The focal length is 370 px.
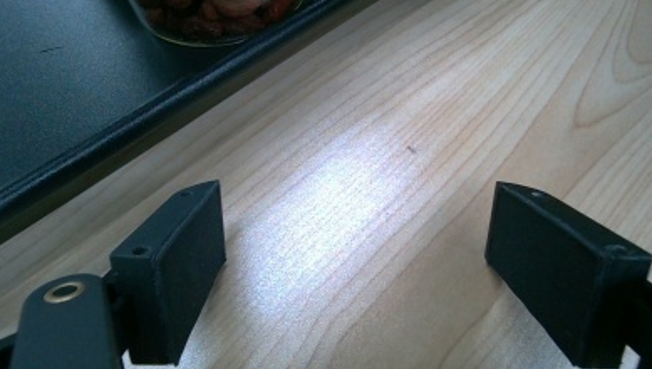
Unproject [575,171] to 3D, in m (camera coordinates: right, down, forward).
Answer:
(0.080, -0.004, 0.117)

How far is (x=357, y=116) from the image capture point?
12.7 cm

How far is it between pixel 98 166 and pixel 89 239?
0.88 inches

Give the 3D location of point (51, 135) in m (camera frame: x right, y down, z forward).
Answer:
(-0.087, -0.016, 0.114)

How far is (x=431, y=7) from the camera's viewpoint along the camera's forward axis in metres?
0.156

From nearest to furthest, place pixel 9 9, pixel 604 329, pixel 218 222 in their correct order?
pixel 604 329, pixel 218 222, pixel 9 9

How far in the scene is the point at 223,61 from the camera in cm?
11.3

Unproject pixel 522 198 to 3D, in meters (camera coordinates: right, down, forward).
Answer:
(0.041, 0.003, 0.077)

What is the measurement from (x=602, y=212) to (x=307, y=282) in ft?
0.300

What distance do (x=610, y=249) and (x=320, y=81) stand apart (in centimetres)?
10.2

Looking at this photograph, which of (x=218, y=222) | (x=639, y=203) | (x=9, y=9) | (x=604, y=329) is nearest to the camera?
(x=604, y=329)

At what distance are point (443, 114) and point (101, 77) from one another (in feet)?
0.393

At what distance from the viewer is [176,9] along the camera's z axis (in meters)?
0.119

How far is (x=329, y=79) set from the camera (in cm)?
13.5

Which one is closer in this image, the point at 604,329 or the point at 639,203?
the point at 604,329

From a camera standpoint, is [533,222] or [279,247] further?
[279,247]

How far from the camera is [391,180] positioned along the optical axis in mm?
115

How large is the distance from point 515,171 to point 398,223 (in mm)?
43

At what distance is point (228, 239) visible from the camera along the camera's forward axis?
0.348 ft

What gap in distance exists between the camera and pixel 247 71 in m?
0.116

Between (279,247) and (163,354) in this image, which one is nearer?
(163,354)

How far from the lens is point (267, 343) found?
0.304 ft

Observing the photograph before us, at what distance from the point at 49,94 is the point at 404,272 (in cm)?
12.9
